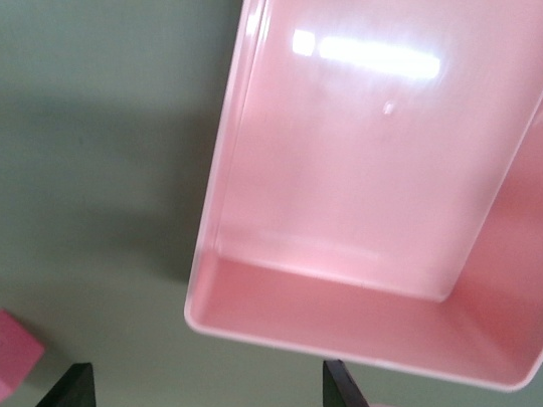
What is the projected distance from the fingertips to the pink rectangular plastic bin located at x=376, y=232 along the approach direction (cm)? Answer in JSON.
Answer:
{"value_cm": 17}
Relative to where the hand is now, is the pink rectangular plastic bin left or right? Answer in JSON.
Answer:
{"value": "right"}
